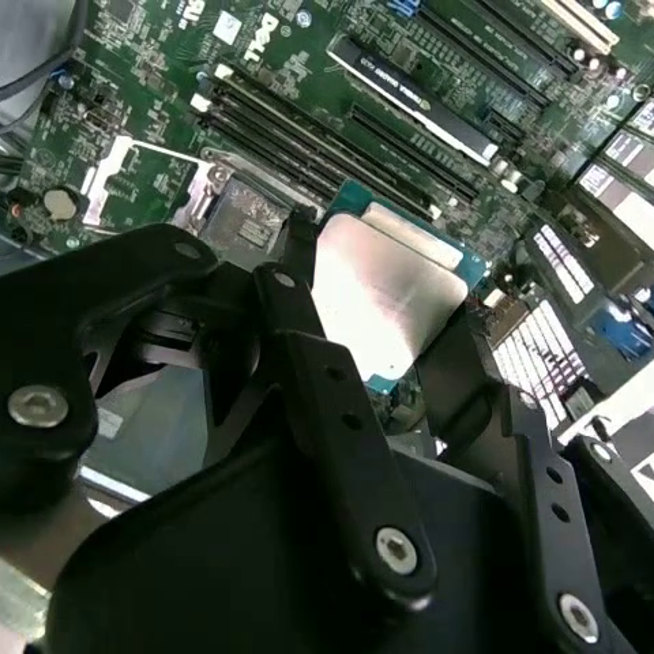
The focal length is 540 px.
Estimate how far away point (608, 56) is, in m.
0.28
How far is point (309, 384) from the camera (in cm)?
8.0
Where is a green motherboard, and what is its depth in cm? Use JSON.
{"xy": [232, 98], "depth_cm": 30.1}
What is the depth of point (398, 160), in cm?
32.0
